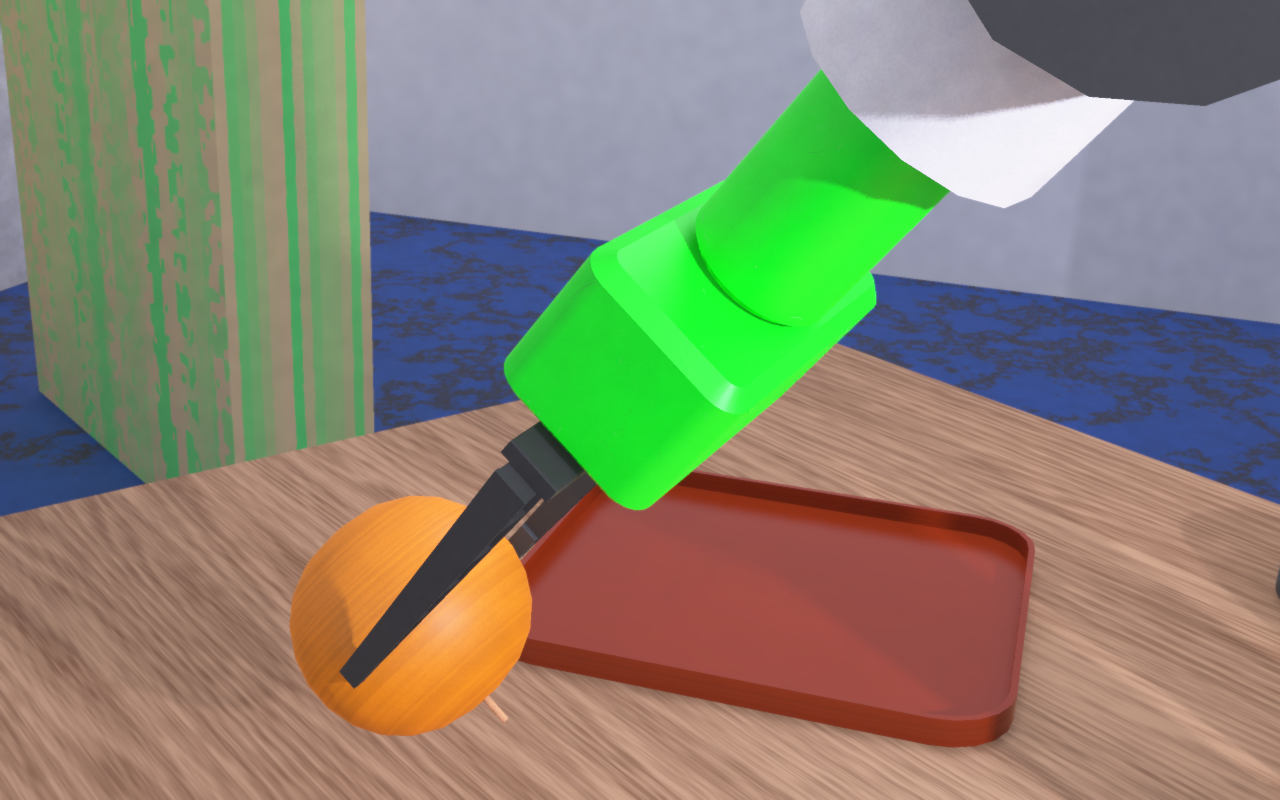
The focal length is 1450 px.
**Question:** How far is the spot at [928, 535] located from the tray seen at [791, 605]? Report lengths in mm.
**Answer:** 116 millimetres

**Question:** How far is the spot at [715, 689] located from the spot at [1043, 407]? Report lengths in mm.
**Answer:** 2399 millimetres

**Question:** How far is the spot at [676, 753] located from the spot at [875, 621]? Report lengths in mm.
**Answer:** 144 millimetres

**Question:** How far is the spot at [1000, 733] located from the spot at [564, 350]? Report lengths in mm.
**Answer:** 324 millimetres

